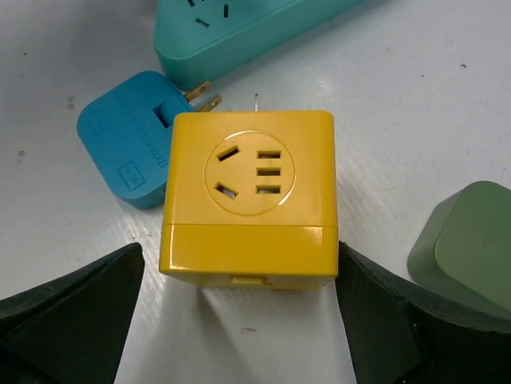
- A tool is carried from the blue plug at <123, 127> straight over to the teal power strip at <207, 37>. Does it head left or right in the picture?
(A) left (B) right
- (B)
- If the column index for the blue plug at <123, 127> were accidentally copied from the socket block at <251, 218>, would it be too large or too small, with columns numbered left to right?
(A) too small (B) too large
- (B)
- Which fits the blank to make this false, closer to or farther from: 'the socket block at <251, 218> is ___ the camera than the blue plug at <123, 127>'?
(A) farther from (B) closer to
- (A)
